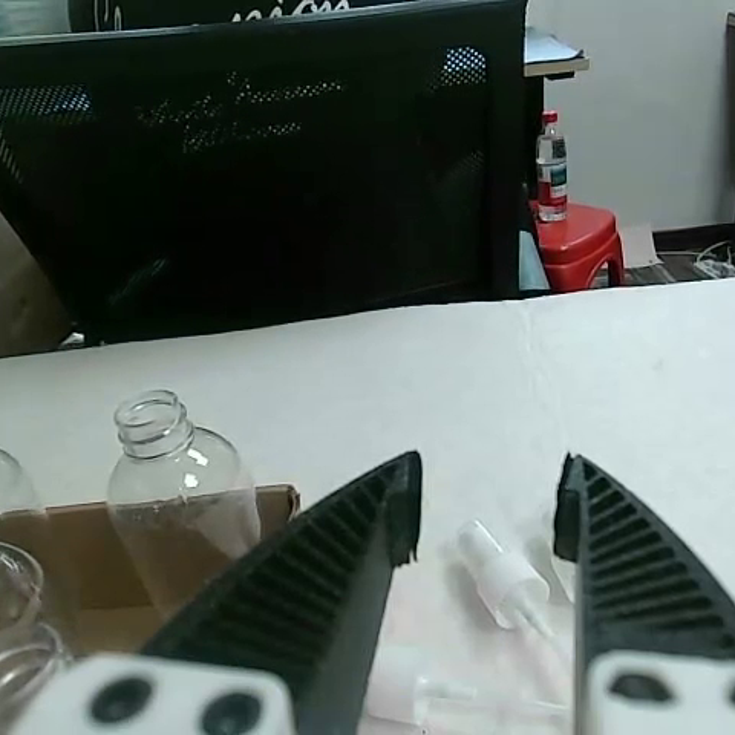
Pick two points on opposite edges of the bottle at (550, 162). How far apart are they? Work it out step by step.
True size ≈ 20.7 cm
Edges: (549, 110), (553, 221)
Size in pixels = √((553 - 549)² + (221 - 110)²) = 111 px
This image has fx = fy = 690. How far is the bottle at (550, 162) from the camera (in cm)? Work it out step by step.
Distance = focal length × true size / size in pixels = 690 × 20.7 / 111 = 128.7 cm
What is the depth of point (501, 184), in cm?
55.3
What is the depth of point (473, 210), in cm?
57.1
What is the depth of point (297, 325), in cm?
47.4
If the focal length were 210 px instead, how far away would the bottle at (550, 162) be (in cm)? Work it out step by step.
Distance = focal length × true size / size in pixels = 210 × 20.7 / 111 = 39.2 cm
